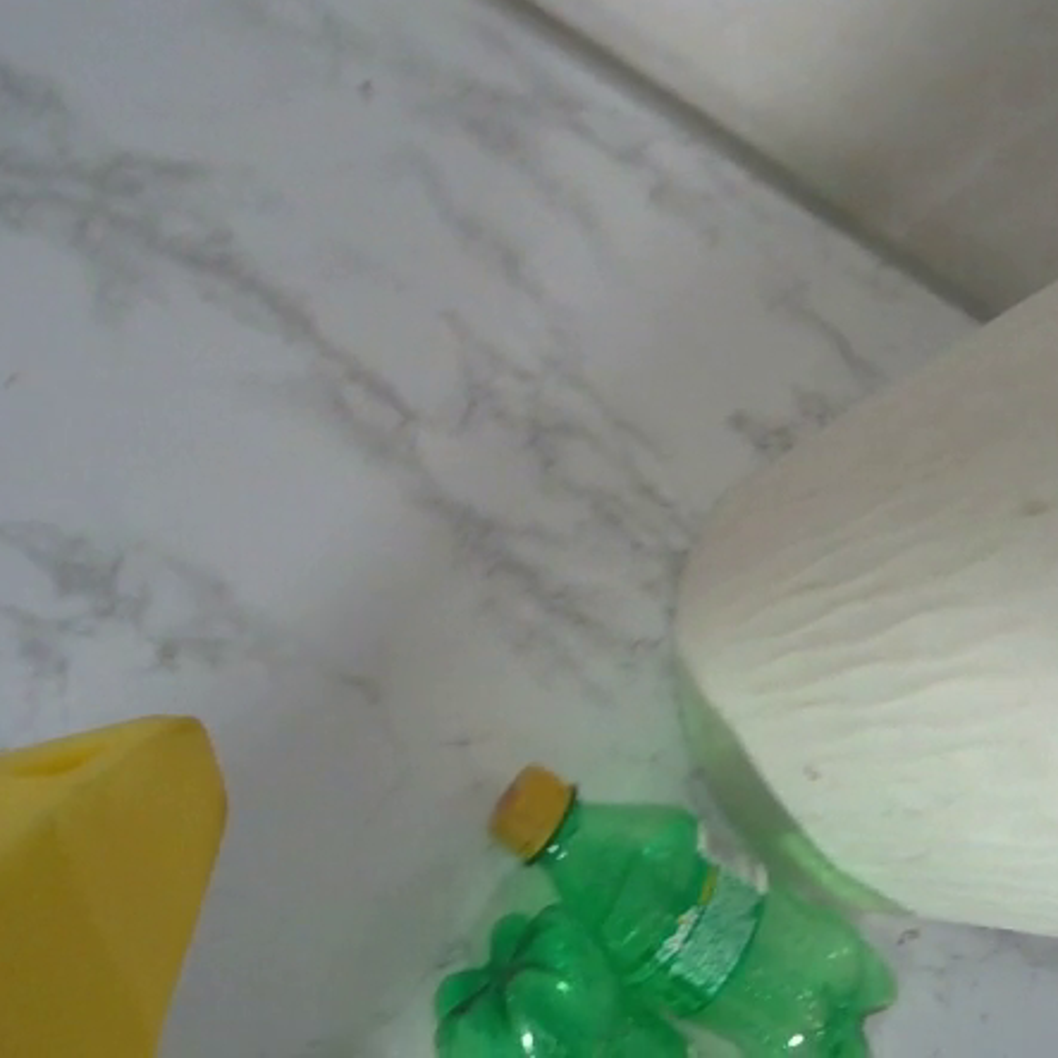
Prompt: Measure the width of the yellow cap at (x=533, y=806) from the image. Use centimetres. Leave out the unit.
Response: 2.2

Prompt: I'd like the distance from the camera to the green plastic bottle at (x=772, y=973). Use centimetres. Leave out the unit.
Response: 32.3

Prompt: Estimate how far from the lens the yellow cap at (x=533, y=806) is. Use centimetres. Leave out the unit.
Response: 32.2

